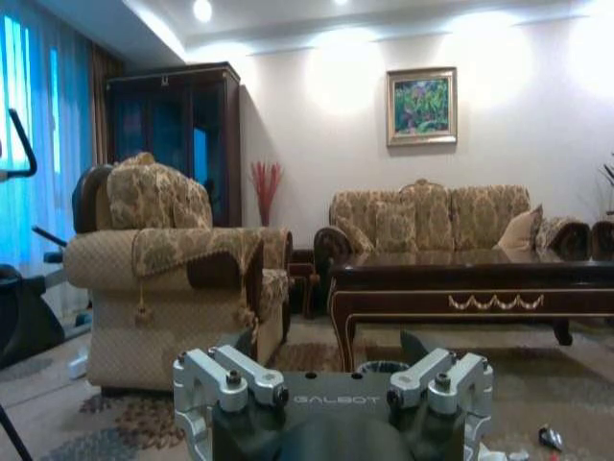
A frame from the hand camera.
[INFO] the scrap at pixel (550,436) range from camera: 1.17 metres
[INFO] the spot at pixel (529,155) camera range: 3.40 metres
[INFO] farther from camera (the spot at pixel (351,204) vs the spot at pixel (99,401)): the spot at pixel (351,204)
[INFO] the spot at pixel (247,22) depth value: 3.67 metres
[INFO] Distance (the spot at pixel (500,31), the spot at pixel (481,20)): 0.23 metres
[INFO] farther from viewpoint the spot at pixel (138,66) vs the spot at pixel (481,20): the spot at pixel (138,66)
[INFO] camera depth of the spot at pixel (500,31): 3.44 metres
